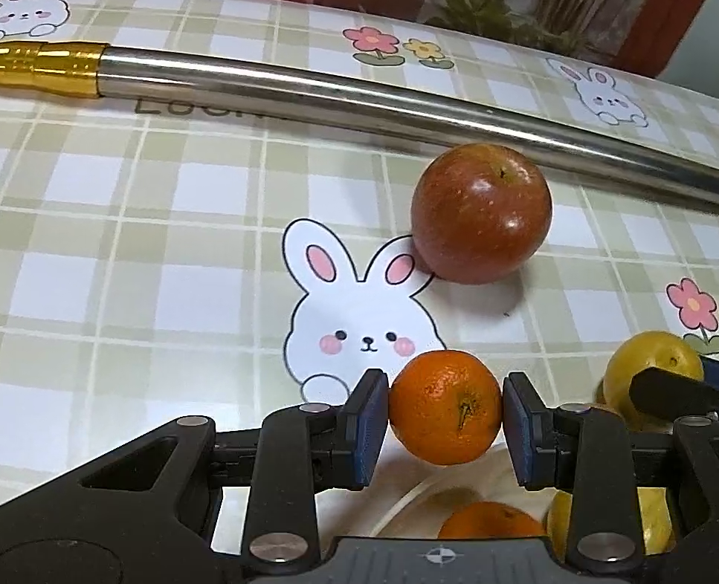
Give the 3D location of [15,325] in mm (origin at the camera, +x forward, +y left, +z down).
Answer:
(188, 136, 16)

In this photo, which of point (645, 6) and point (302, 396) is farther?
point (645, 6)

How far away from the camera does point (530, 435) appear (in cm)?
10.3

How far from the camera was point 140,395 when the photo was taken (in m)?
0.188

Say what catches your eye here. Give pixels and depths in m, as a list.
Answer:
- long steel pole (341, 96): 0.273 m
- white bowl (408, 498): 0.163 m
- red apple (480, 215): 0.214 m
- small orange mandarin (445, 409): 0.132 m

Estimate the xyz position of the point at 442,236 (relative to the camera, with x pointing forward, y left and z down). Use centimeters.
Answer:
(22.3, -3.3, -2.2)

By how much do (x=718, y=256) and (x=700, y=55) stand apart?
732 millimetres

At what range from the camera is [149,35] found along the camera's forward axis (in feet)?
0.996

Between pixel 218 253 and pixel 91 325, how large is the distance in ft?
0.205

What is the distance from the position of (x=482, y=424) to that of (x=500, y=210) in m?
0.108

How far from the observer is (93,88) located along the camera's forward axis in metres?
0.252

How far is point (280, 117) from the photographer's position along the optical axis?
28.1 centimetres

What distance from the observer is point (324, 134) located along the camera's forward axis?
286 millimetres

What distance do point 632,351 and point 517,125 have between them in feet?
0.473

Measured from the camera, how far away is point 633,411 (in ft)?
0.657

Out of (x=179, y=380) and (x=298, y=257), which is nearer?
(x=179, y=380)

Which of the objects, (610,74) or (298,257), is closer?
(298,257)

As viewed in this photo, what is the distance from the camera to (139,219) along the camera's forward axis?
22.9 cm
